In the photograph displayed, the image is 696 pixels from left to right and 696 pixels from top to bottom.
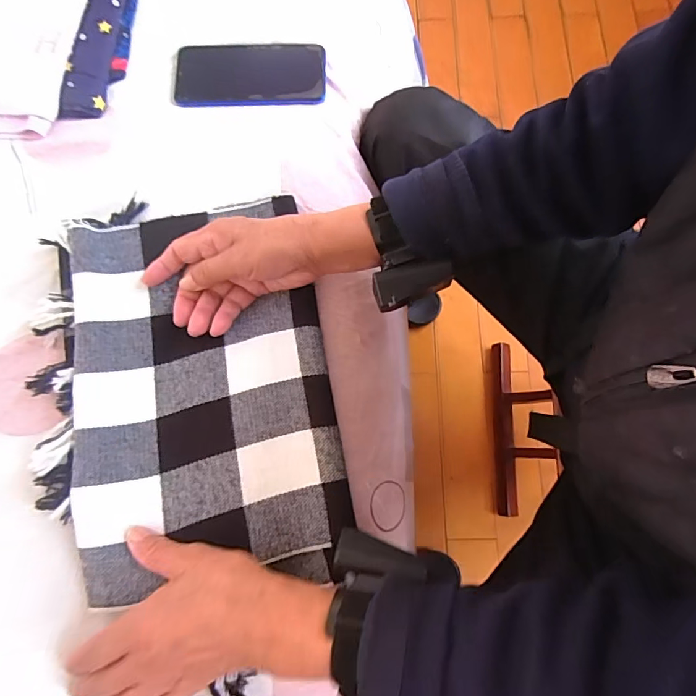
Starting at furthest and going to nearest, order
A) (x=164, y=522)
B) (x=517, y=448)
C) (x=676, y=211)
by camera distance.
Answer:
1. (x=517, y=448)
2. (x=164, y=522)
3. (x=676, y=211)

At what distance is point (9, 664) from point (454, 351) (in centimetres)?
73.6

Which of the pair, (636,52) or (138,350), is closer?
(636,52)

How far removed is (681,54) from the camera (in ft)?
0.72

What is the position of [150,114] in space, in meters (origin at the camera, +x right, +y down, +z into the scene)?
(-0.215, -0.258, 0.500)

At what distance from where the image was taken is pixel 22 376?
0.44m

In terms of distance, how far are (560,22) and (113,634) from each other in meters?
1.38

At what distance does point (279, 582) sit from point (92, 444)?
19.3 cm

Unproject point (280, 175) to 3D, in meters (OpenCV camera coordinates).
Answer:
(-0.069, -0.180, 0.468)

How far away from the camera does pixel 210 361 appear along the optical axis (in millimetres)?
416

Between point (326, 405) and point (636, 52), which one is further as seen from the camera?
point (326, 405)

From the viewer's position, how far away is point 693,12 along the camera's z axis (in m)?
0.21

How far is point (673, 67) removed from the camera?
0.735 ft

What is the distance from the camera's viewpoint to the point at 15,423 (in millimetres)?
429

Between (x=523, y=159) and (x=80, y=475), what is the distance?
0.42m

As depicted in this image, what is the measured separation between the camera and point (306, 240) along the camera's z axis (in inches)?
14.84

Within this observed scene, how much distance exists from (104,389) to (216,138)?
11.18 inches

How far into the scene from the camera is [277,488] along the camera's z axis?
38.7 cm

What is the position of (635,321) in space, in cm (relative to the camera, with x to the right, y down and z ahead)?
(15.9, -1.5, 24.1)

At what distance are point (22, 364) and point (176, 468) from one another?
0.18m

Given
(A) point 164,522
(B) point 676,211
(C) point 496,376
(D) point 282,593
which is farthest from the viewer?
(C) point 496,376

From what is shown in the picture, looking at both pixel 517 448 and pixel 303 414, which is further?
pixel 517 448

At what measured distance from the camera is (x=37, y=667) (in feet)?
1.25
